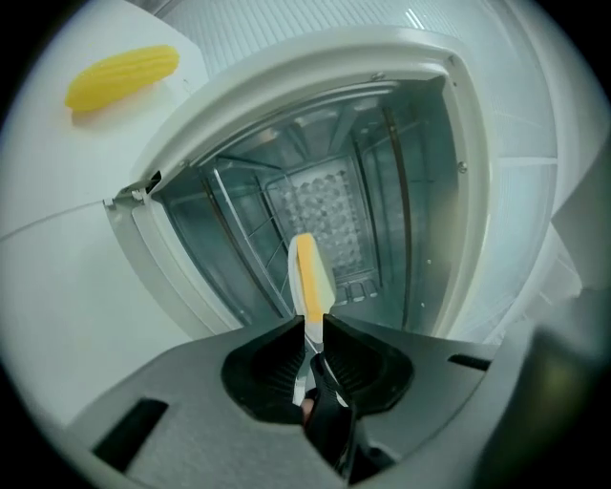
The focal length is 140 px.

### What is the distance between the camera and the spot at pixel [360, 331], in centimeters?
7.1

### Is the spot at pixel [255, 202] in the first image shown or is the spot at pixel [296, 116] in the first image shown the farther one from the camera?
spot at pixel [255, 202] in the first image shown

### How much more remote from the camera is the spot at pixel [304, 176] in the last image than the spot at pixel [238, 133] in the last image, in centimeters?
21.7

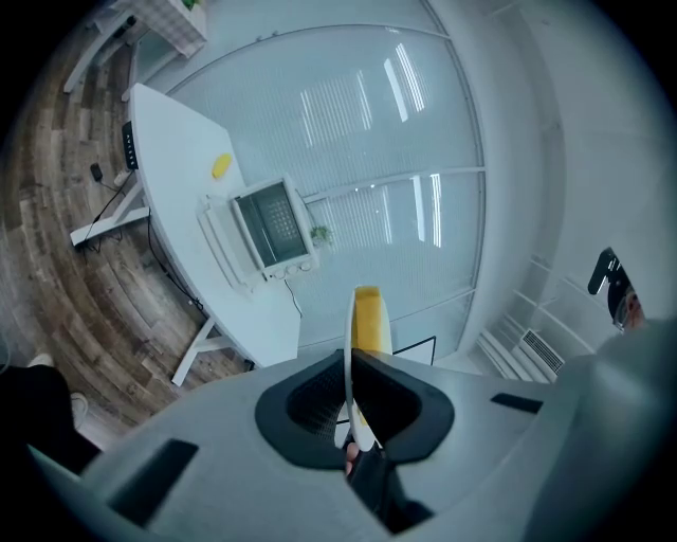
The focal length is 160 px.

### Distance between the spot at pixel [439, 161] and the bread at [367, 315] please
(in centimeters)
116.9

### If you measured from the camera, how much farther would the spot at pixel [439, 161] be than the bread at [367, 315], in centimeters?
68.6

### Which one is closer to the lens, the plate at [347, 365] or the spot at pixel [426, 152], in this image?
plate at [347, 365]

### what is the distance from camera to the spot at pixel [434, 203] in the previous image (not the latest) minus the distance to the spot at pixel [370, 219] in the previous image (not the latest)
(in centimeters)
-19.9

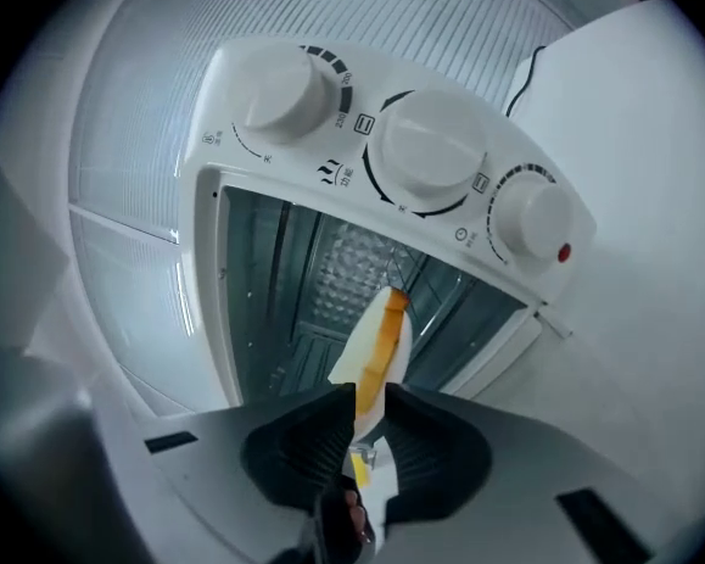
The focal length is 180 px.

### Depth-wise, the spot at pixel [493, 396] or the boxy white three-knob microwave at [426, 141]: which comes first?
boxy white three-knob microwave at [426, 141]

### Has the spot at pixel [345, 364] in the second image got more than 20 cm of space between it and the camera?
Nope.

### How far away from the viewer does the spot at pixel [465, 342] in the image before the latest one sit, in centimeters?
179.7

